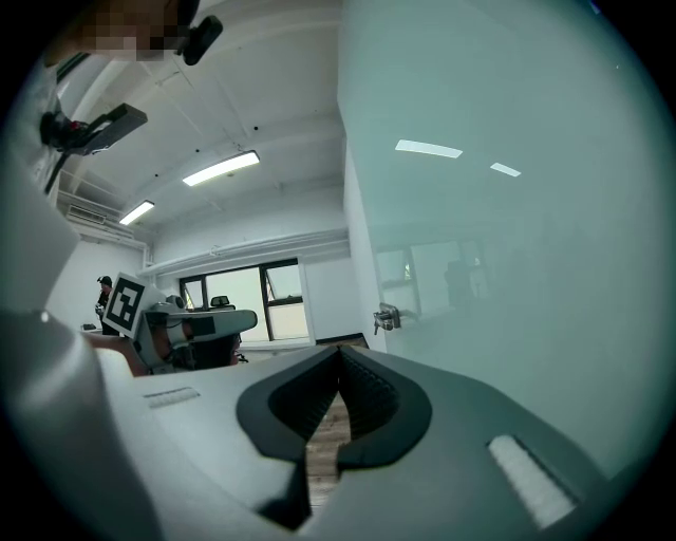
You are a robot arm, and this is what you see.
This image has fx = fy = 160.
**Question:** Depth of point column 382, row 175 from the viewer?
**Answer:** about 0.44m

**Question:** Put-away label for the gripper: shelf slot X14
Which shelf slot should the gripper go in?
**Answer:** Slot X14

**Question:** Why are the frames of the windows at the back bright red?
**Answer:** The window frames are not red; they are dark, close to black.

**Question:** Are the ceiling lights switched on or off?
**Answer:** The ceiling lights are switched on.

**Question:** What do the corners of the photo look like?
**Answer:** The corners are black because the view is a rounded fisheye one.

